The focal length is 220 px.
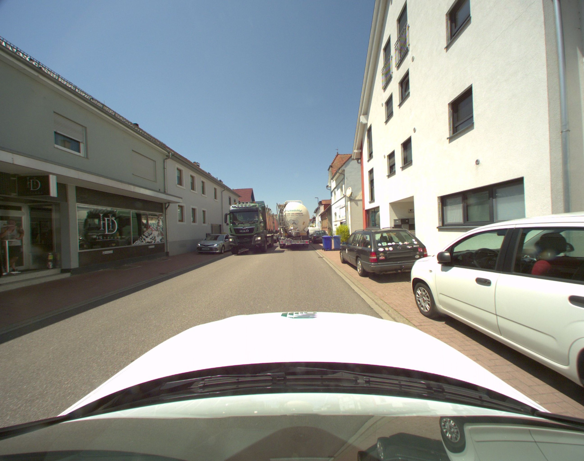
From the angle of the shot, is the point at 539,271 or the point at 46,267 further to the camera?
the point at 46,267

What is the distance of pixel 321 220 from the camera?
46.9 m

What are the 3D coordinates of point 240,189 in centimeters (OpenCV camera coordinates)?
(-1073, -754, 4214)

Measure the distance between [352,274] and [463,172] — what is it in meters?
4.52

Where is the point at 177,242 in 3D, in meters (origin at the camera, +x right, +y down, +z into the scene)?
(-8.31, 0.89, 15.35)

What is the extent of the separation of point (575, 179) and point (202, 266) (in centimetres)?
1210

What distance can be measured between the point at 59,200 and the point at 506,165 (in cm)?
1366

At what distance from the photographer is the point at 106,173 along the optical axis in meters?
9.73

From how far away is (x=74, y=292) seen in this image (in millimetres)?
6139

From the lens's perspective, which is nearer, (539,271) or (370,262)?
(539,271)

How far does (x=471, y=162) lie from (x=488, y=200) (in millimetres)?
1175

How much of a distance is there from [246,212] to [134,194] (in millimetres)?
7885

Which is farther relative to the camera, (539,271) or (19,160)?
(19,160)

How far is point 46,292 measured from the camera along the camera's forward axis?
6083 millimetres

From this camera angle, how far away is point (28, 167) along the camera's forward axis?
601 cm

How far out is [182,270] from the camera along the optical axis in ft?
32.5

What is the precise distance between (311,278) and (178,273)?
568 centimetres

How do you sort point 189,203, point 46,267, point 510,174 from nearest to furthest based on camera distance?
point 510,174
point 46,267
point 189,203

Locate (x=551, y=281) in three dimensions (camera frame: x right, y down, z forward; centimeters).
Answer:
(211, 43, 181)

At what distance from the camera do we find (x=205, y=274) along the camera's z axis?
27.2ft

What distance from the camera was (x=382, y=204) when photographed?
12.9 metres

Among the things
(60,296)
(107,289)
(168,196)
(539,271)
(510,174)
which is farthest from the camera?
(168,196)

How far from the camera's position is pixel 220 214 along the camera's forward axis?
24.9 metres
